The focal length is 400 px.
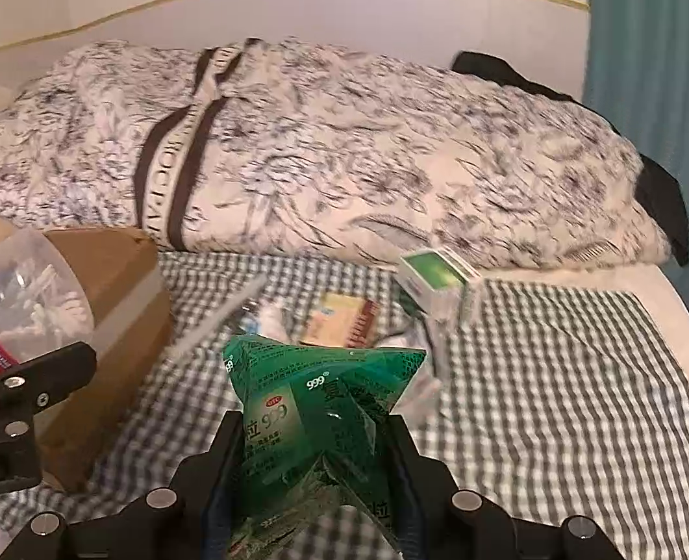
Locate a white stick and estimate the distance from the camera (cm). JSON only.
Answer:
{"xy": [217, 323], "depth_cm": 50.6}

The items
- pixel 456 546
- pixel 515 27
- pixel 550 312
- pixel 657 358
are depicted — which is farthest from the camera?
pixel 515 27

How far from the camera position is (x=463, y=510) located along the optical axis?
65 mm

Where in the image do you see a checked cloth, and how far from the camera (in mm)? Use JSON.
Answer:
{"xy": [562, 391], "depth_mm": 408}

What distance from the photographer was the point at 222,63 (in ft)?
2.769

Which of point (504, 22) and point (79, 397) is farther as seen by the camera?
point (504, 22)

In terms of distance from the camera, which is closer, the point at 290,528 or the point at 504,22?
the point at 290,528

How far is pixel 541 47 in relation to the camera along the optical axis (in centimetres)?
99.5

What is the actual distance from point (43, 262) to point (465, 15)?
1.304m

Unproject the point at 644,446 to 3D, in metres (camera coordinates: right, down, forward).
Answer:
(0.333, 0.167, 0.318)

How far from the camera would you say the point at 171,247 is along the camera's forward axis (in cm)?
64.1

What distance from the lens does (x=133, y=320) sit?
38.5 cm

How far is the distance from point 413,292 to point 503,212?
9.20 inches

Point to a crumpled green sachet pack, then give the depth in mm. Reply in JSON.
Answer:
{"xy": [315, 404], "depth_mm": 97}

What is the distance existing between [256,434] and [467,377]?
1.263ft

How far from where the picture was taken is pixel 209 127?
0.700 meters

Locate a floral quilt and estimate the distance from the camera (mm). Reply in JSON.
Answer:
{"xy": [315, 157], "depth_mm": 633}

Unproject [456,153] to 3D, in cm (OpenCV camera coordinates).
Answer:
(18.9, -21.4, 63.5)

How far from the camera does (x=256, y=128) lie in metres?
0.689

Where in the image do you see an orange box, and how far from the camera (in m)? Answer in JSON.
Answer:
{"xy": [344, 319], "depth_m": 0.477}

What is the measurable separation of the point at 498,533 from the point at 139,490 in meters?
0.360

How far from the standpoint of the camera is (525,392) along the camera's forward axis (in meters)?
0.413
